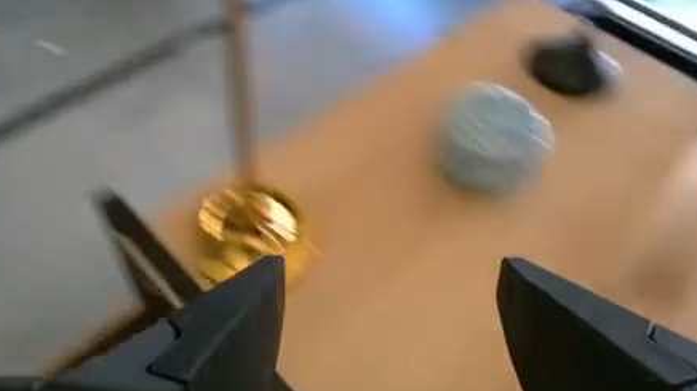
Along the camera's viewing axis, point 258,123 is 1681 mm out.
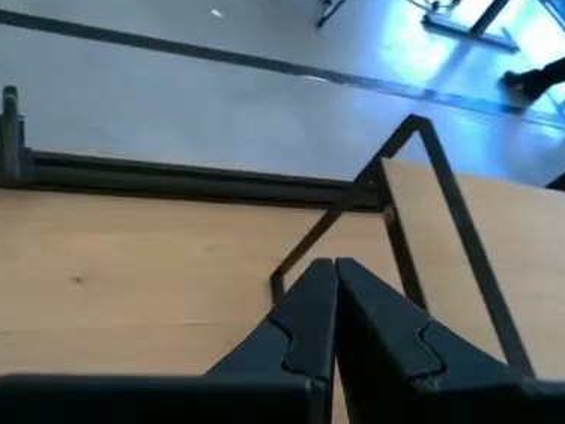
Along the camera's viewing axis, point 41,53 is 1489 mm out.
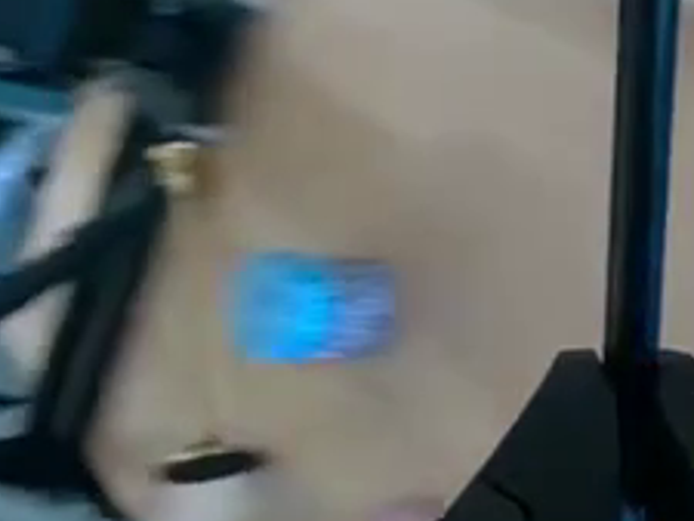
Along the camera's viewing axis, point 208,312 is 761 mm out.
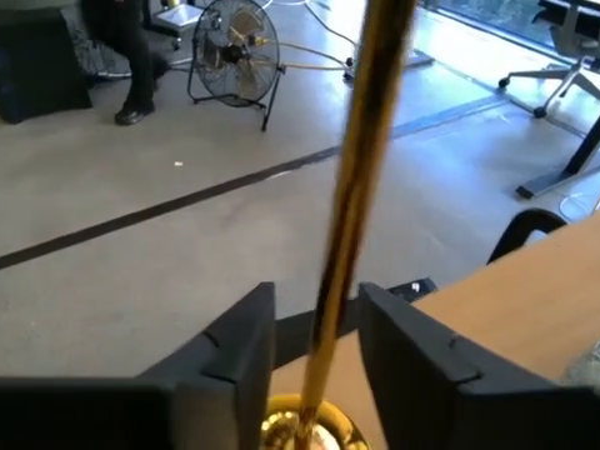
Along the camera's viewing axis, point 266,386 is 88 mm out.
